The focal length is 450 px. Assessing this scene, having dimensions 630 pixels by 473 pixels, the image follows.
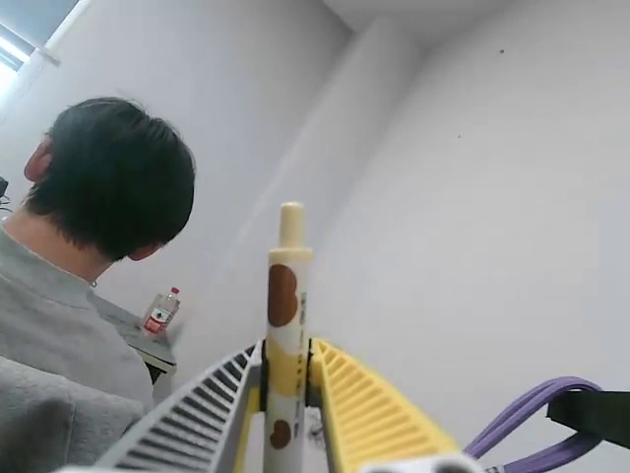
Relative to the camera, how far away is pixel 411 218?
1.38 metres

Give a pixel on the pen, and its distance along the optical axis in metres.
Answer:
(288,295), 0.117 metres

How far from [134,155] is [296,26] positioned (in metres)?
1.81

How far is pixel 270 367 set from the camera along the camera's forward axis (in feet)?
0.40

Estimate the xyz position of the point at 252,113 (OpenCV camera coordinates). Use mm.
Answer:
(-234, -541, 2035)

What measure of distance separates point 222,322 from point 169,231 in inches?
51.24

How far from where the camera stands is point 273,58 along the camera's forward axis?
81.27 inches

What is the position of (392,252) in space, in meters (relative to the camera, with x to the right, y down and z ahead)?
(0.270, 0.061, 1.364)

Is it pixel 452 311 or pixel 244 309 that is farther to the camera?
pixel 244 309

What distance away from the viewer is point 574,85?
3.684 ft

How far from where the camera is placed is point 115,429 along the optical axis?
457mm

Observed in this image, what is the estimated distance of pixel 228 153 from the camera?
2.00 meters

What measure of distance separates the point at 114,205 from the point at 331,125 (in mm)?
1556

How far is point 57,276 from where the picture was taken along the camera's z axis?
0.49 metres

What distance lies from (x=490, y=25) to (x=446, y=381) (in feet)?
4.55

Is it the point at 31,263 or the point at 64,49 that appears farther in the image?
the point at 64,49

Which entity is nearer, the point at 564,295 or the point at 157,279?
the point at 564,295

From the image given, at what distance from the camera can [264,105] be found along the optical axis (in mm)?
2051
